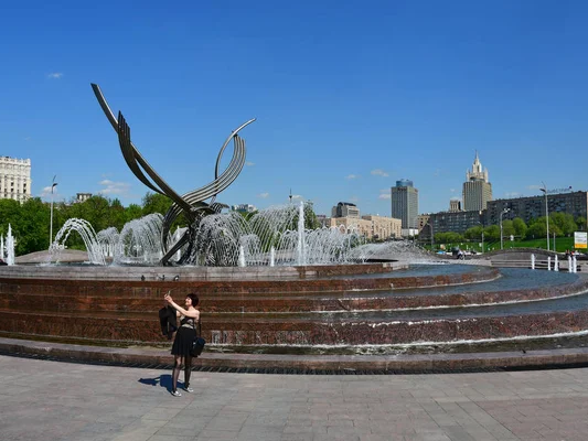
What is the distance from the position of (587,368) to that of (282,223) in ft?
76.4

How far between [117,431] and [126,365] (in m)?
2.91

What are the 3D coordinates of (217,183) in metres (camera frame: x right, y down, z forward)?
(-2.86, -1.39, 18.78)

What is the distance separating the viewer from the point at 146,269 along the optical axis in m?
14.8

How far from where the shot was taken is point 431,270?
61.3ft

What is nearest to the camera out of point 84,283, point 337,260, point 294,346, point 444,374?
point 444,374

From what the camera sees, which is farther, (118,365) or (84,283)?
(84,283)

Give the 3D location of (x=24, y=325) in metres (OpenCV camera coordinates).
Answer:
(-5.43, 2.13, 10.17)

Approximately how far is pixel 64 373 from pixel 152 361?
1239mm

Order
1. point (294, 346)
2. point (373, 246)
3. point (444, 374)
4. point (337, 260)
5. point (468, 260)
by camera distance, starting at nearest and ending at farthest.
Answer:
point (444, 374)
point (294, 346)
point (337, 260)
point (468, 260)
point (373, 246)

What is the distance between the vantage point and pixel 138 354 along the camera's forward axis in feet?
25.8

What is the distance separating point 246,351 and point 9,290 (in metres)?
8.30

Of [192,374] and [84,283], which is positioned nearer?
[192,374]

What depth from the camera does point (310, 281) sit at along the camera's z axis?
1278cm

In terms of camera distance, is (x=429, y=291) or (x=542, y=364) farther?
(x=429, y=291)

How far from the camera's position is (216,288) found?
40.6ft

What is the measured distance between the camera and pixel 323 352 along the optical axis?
845cm

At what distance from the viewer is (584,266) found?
31.9 m

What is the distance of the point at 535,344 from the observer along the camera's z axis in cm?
892

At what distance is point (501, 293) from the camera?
12013 millimetres

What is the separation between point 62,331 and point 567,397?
8.72 m

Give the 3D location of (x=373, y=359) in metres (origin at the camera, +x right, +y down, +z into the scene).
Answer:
(1.17, 2.05, 7.29)

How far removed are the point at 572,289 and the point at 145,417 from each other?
13306 mm
